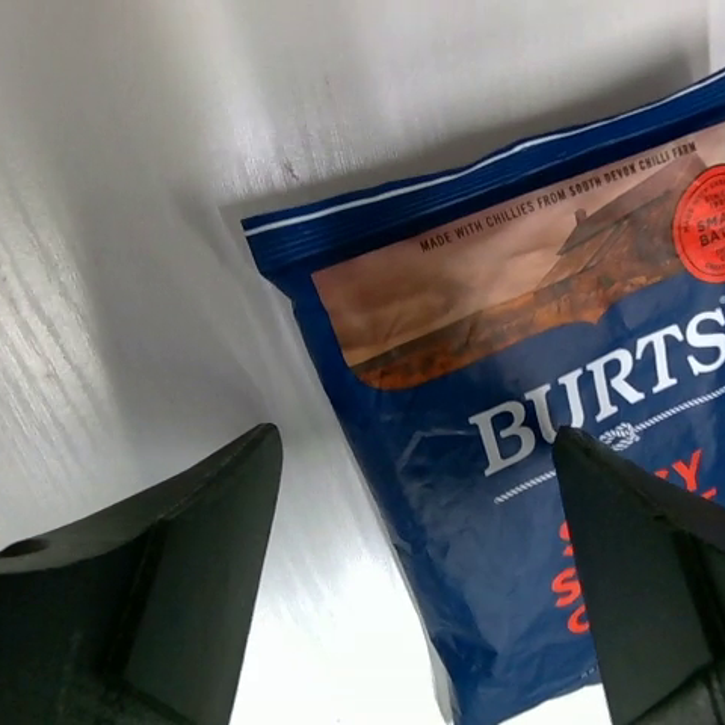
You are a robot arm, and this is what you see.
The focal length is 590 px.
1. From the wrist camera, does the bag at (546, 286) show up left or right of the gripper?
Right.
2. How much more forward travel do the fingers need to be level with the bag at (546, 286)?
0.025 m.
